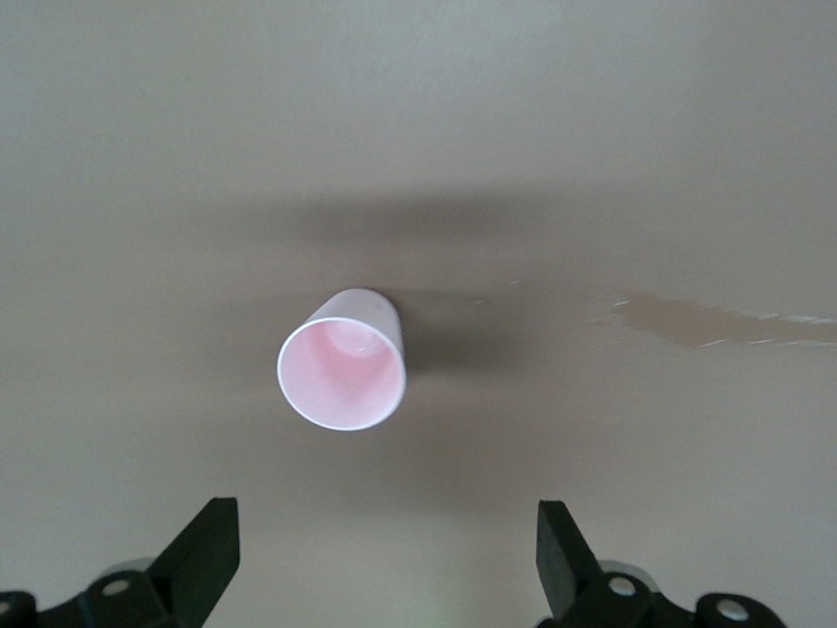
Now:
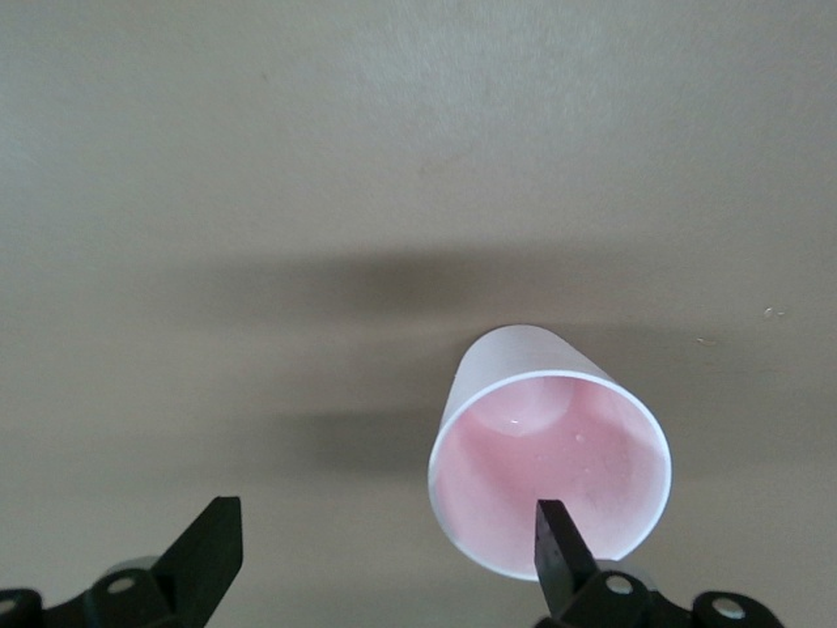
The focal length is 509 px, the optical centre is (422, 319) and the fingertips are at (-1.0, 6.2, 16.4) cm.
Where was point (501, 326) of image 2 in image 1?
[354, 287]
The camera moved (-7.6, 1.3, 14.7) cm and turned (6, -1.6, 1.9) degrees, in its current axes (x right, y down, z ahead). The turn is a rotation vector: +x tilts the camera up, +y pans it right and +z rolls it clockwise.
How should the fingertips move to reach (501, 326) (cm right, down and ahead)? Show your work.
Match in image 1: (354, 287)
Lens distortion: small
With the camera's turn undone = (354, 287) rotated by (-6, 1.6, -1.9) degrees = (368, 342)
Shift in x = 368 - 501 = -133 px
Pixels from centre = 368 - 422 = -54 px
Depth = (focal length * move right - pixels from centre * move ahead) / shift = (509 * (-7.6) - (-54) * 14.7) / (-133) = (-3868.4 - (-793.8)) / (-133) = -3074.6 / (-133) = 23.1 cm
Right of the camera = (x - centre x) * depth / focal length = (501 - 422) * 23.1 / 509 = 3.6 cm
Down from the camera = (y - centre y) * depth / focal length = (326 - 319) * 23.1 / 509 = 0.3 cm
From the fingertips = (right, down, depth) - fingertips = (3.6, 0.3, 23.1) - (-1.0, 6.2, 16.4) = (4.6, -5.9, 6.7) cm
Would the fingertips close on that exact spot? no
